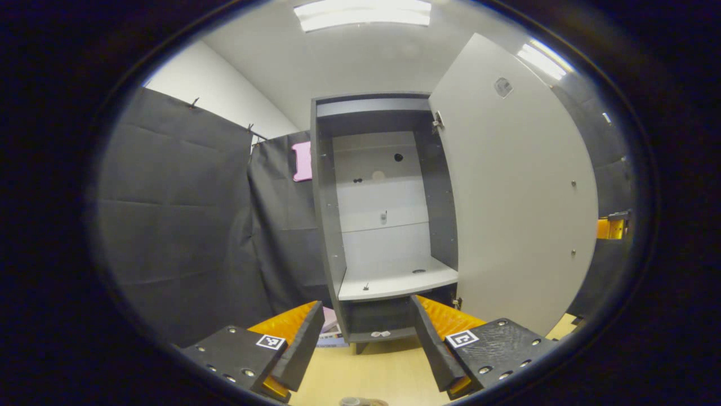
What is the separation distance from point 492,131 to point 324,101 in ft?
1.715

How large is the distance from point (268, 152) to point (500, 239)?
1.561 m

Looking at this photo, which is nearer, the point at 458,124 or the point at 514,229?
the point at 514,229

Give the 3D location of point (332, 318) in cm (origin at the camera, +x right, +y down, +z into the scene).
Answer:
(-13.4, 59.7, 67.6)

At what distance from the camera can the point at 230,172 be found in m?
1.021

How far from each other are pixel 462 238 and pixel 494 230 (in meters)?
0.150

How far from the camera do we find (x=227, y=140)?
1.003m

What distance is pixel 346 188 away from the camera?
773 millimetres

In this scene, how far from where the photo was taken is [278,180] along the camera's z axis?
1.231 m

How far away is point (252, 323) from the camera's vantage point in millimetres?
769

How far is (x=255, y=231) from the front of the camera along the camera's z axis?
1119 millimetres

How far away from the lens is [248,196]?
1.178 metres

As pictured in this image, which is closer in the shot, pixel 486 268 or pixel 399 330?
pixel 486 268

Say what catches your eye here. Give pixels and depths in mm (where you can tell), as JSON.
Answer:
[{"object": "pale shelf", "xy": [395, 279], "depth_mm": 548}, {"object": "grey cabinet", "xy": [328, 225]}, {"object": "wooden table", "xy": [388, 366]}]

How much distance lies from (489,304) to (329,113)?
0.780 m

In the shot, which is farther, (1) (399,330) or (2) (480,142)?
(1) (399,330)

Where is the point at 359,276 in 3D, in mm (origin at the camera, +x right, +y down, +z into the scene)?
(-7, 300, 617)

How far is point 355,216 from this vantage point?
765 mm
